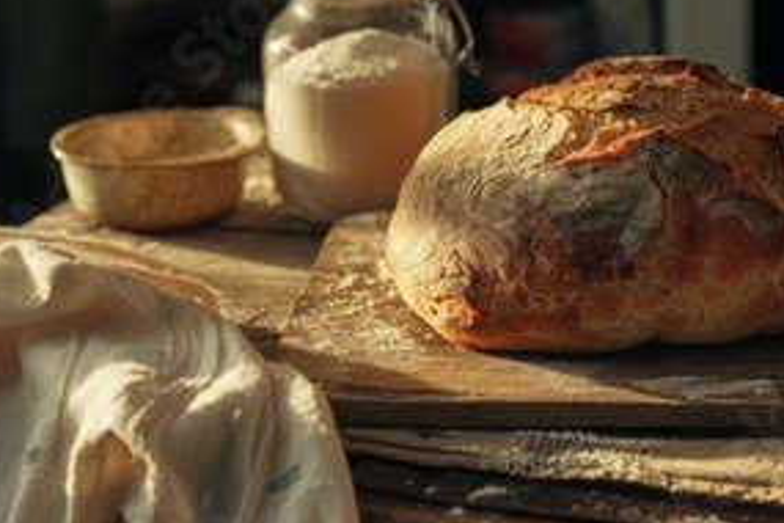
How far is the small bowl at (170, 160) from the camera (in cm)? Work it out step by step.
Edge pixels: (49, 148), (265, 139)
True size ≈ 17.1 cm
Apparent size = √((265 - 49)² + (148 - 139)²) = 216 px
Focal length ≈ 2170 px
Distance = focal length · true size / apparent size = 2170 · 17.1 / 216 = 171.8 cm
